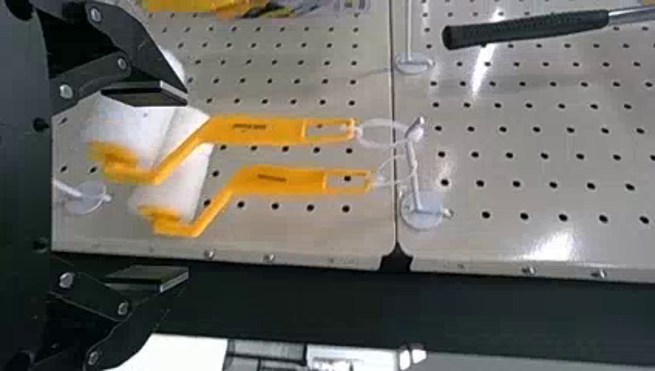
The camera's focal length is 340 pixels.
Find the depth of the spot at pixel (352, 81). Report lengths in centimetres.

35

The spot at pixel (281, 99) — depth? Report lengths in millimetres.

339

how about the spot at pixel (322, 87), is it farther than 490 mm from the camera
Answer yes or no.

no

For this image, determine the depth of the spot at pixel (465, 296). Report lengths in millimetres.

249

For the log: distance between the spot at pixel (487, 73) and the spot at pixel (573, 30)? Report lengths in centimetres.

8

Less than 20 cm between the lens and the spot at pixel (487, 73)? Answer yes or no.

no

